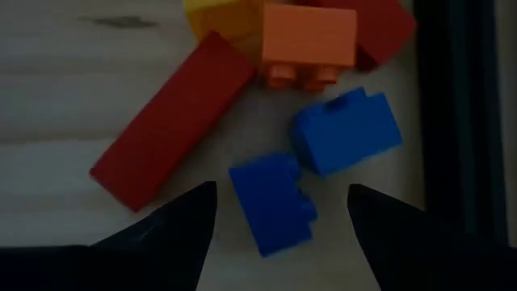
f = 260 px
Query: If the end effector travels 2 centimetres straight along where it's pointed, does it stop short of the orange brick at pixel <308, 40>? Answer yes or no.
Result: No
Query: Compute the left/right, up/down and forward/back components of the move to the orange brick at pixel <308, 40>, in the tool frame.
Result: Right by 0.7 centimetres, up by 5.9 centimetres, forward by 0.7 centimetres
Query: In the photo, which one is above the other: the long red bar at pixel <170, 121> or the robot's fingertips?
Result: The long red bar at pixel <170, 121>
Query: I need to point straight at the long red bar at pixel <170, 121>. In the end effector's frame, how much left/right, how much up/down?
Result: Left by 4.8 centimetres, up by 2.8 centimetres
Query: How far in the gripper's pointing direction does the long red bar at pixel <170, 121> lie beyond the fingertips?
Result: 0.9 centimetres
